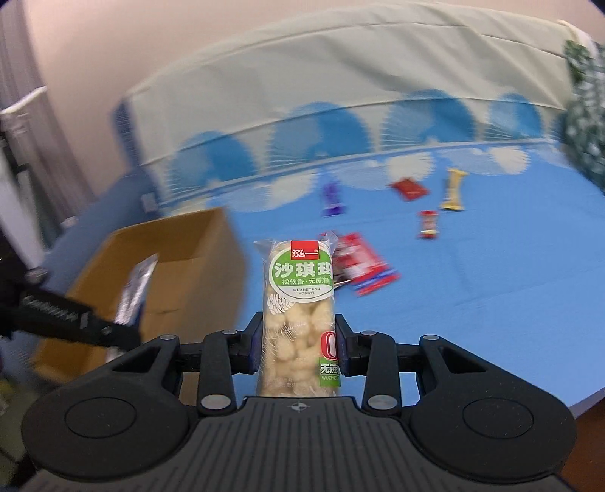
Need the farther of the surface at (x=315, y=120) and the sachima bar seen at (x=299, y=310) from the camera. Reply in plain English.
=> The surface at (x=315, y=120) is more distant.
So how far away from us is the surface at (x=217, y=90) in this picture? Reply in plain English.
=> Depth: 604 mm.
Can you tell how far the surface at (x=428, y=59) is from the camera? Reply in plain English.
=> I'd say 519 mm.
farther from camera: the surface at (x=452, y=45) than the surface at (x=436, y=301)? Write 1 for yes and 0 for no.
=> 1
Quick one: depth of the surface at (x=219, y=125)? Reply in plain English.
=> It's 647 mm away.
How far away from the viewer does the surface at (x=418, y=90) sit? Reply in plain English.
=> Maybe 562 mm.
How distant is the sachima bar seen at (x=299, y=310) from the surface at (x=436, y=301)? Reply in plain English.
=> Estimated: 292 mm.
